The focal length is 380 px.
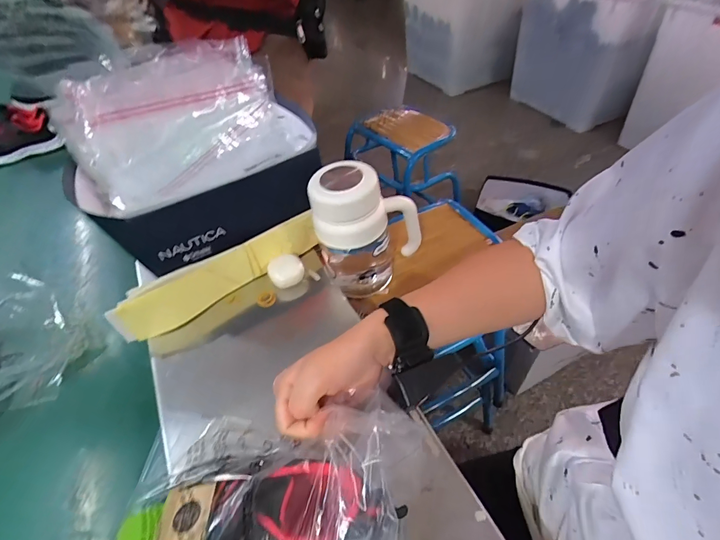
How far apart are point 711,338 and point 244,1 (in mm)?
791

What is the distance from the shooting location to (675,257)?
0.701ft

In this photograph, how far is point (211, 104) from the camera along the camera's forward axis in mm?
609

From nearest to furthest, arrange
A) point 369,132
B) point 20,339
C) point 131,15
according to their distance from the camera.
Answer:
point 20,339, point 131,15, point 369,132

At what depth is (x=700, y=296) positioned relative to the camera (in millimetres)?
211

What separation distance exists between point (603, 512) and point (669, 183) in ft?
0.949

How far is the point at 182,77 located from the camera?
587 mm

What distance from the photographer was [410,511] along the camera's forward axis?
327mm

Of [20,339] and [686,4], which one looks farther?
[686,4]

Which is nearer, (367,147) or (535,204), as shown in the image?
(367,147)

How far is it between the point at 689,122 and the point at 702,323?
11.9 cm

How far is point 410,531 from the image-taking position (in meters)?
0.320

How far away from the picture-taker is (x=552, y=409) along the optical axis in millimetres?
1043

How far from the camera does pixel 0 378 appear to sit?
43.5 cm

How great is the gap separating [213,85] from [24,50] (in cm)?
32.4

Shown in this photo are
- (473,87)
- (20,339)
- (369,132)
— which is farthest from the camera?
(473,87)

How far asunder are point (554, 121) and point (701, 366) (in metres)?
1.890

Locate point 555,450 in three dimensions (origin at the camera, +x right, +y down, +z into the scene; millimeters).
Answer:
(206, 189, 398)

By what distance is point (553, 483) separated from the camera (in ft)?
1.294

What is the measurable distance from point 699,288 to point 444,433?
3.046 ft

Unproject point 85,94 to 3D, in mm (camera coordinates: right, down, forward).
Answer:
(-386, -246, 530)

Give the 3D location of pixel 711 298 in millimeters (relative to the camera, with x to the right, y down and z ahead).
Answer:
(191, 15, 205)

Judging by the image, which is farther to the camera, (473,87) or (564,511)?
(473,87)
